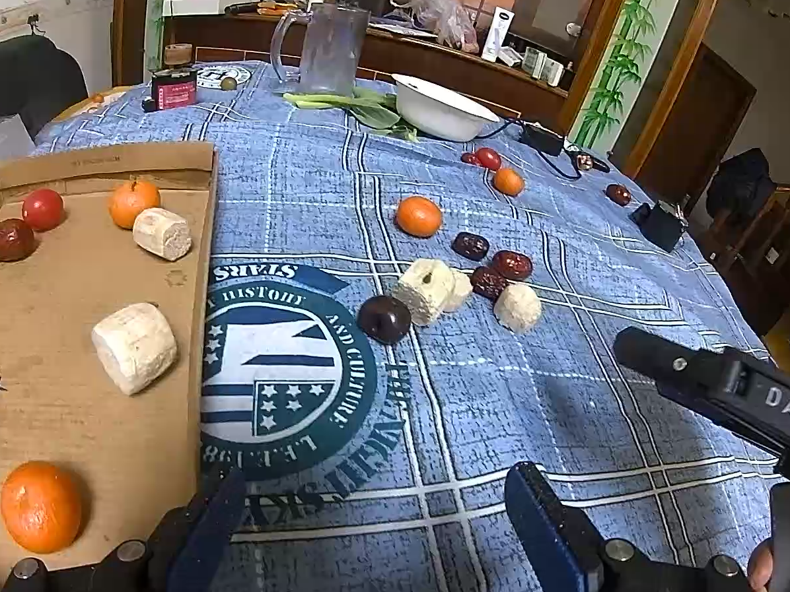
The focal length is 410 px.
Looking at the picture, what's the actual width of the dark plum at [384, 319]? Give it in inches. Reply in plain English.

The real-world width of the dark plum at [384, 319] is close to 1.1 in.

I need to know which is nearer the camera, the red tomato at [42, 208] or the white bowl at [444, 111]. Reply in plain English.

Checking the red tomato at [42, 208] against the white bowl at [444, 111], the one with less depth is the red tomato.

